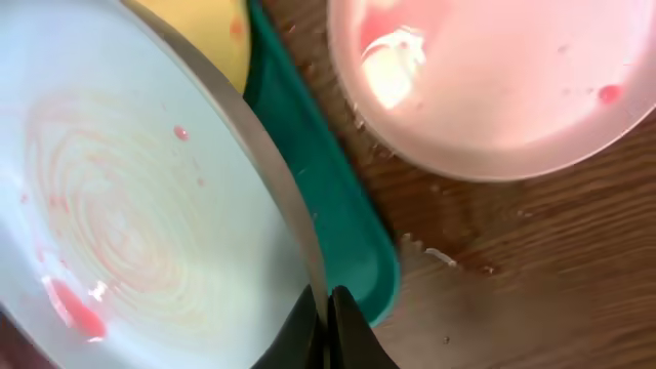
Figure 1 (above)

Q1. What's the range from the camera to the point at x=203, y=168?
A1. Around 9.6 cm.

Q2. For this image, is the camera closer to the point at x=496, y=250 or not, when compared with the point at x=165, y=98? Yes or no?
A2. no

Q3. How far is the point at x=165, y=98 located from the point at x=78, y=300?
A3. Approximately 10.6 cm.

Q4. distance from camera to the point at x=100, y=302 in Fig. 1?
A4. Looks like 13.7 cm.

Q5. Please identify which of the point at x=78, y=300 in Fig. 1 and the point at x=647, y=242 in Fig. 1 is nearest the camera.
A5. The point at x=78, y=300 in Fig. 1, by the look of it.

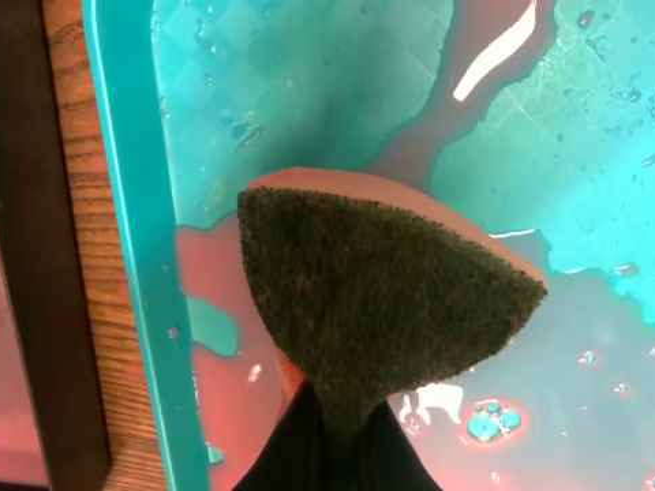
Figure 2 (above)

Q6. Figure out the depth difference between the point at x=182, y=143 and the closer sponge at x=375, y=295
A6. That's about 8.2 cm.

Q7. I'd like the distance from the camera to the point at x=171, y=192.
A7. 16.4 cm, roughly.

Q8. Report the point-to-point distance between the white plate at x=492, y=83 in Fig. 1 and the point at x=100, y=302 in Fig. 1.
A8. Best guess: 22.5 cm.

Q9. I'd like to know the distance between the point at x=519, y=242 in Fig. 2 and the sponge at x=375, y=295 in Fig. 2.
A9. 9.8 cm or so.

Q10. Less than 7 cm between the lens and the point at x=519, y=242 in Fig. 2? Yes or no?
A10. no

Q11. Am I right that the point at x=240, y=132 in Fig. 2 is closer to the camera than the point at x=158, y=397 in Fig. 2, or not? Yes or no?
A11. yes

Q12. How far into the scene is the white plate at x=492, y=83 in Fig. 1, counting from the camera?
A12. The white plate at x=492, y=83 in Fig. 1 sits about 19.1 cm away.

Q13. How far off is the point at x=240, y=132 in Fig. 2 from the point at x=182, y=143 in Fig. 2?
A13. Best guess: 2.2 cm.

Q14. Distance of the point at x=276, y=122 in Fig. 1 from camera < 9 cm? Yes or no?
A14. no

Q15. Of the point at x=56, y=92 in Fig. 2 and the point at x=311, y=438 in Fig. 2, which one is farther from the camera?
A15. the point at x=56, y=92 in Fig. 2

